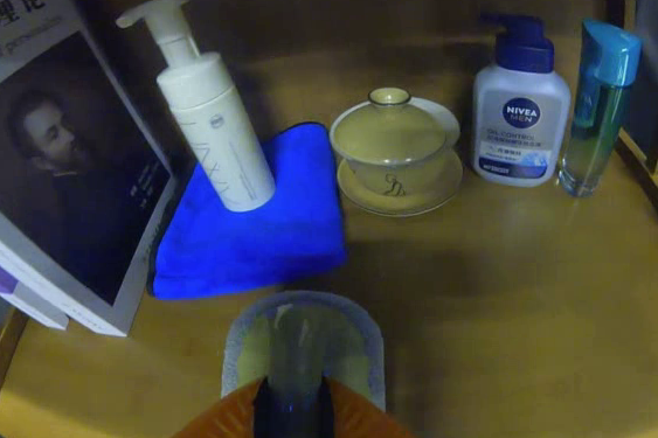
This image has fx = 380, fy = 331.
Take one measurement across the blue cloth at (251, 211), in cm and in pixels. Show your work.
True size ≈ 12.6 cm
Edge pixels: (168, 228), (337, 194)
Size in pixels = √((337 − 168)² + (228 − 194)²) = 172 px
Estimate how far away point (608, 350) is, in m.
0.154
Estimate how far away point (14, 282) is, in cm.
21.8
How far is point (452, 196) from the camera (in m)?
0.253
